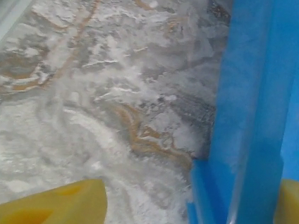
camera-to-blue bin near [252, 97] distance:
8 cm
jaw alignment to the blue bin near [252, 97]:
Right: 2 cm, then up: 4 cm
